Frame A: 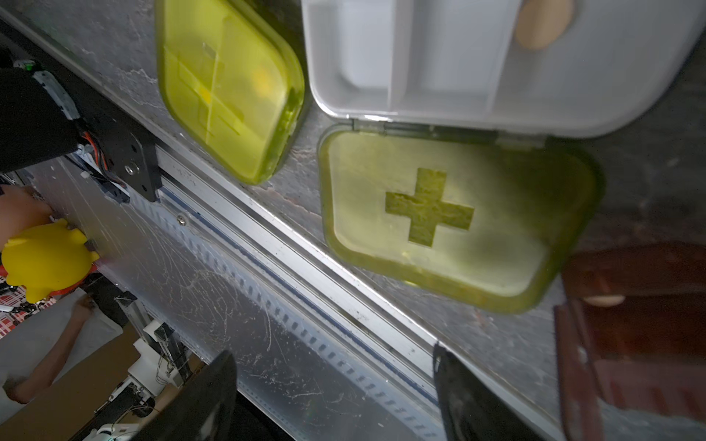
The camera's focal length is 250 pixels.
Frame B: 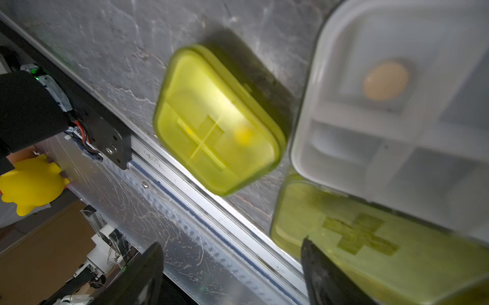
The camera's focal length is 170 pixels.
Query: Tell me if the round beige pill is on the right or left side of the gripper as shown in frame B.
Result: Right
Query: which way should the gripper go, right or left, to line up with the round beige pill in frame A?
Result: Right
